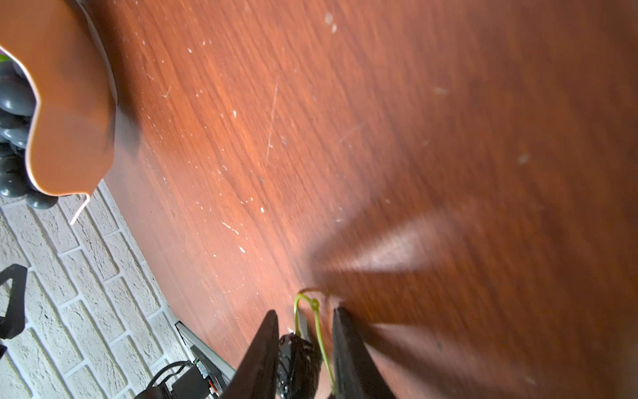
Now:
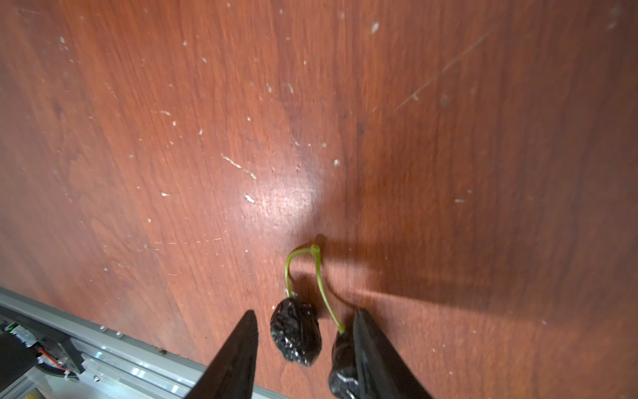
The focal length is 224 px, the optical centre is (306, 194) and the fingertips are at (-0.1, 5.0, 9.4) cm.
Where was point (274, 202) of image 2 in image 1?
[252, 250]
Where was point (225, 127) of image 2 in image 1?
[215, 203]
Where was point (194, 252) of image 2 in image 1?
[239, 298]
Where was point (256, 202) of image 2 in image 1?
[245, 252]
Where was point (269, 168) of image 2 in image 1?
[240, 224]
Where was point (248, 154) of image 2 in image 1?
[229, 217]
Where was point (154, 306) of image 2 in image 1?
[240, 346]
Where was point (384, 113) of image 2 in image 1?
[263, 164]
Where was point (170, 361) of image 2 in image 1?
out of view
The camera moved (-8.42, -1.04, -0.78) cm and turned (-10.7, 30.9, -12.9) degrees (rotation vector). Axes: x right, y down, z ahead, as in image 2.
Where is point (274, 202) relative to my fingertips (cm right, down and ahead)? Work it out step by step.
Same point in image 1: (252, 250)
Lens distortion: small
Without the rotation = (252, 250) rotated by (10.7, -30.9, 12.9) degrees = (80, 184)
Parallax in x = 80 − 274 = -194 px
Pixels from centre = 80 − 306 = -226 px
Depth = (focal length × move right − pixels from centre × move ahead) ÷ parallax = (224 × (-8.42) − (-226) × (-0.78)) ÷ (-194) = (-1886.08 − 176.28) ÷ (-194) = -2062.36 ÷ (-194) = 10.6 cm
Right of the camera = (x − centre x) × depth ÷ focal length = (274 − 306) × 10.6 ÷ 224 = -1.5 cm
Down from the camera = (y − centre y) × depth ÷ focal length = (202 − 194) × 10.6 ÷ 224 = 0.4 cm
Offset = (right, down, depth) − fingertips = (-1.5, 0.4, 10.6) − (-0.1, 5.0, 9.4) = (-1.4, -4.6, 1.2) cm
Would closing now pinch that exact spot? no
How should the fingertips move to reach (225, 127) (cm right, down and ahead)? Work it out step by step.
Same point in image 1: (215, 203)
Lens distortion: small
Without the rotation = (215, 203) rotated by (10.7, -30.9, 12.9) degrees = (10, 101)
Parallax in x = 10 − 225 = -215 px
Pixels from centre = 10 − 306 = -296 px
Depth = (focal length × move right − pixels from centre × move ahead) ÷ parallax = (224 × (-8.42) − (-296) × (-0.78)) ÷ (-215) = (-1886.08 − 230.88) ÷ (-215) = -2116.96 ÷ (-215) = 9.8 cm
Right of the camera ≈ -3.6 cm
Down from the camera ≈ -2.8 cm
Offset = (right, down, depth) − fingertips = (-3.6, -2.8, 9.8) − (-0.1, 5.0, 9.4) = (-3.5, -7.8, 0.4) cm
Would closing now pinch that exact spot? no
